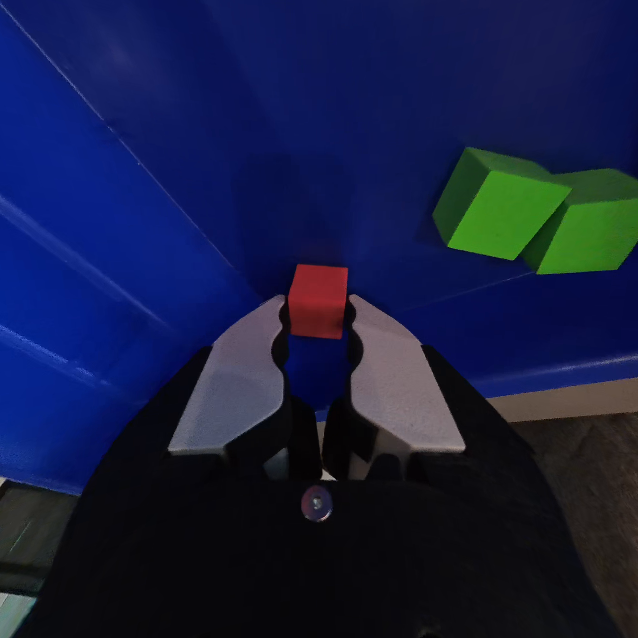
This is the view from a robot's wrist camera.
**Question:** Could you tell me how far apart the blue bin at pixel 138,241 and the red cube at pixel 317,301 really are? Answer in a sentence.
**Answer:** The estimated distance from the red cube at pixel 317,301 to the blue bin at pixel 138,241 is 7.1 cm.

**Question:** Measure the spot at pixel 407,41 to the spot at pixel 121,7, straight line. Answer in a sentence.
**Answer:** The spot at pixel 121,7 lies at a distance from the spot at pixel 407,41 of about 8.4 cm.

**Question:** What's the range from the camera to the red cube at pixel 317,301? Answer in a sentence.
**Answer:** From the viewpoint of this photo, the red cube at pixel 317,301 is 11.5 cm away.

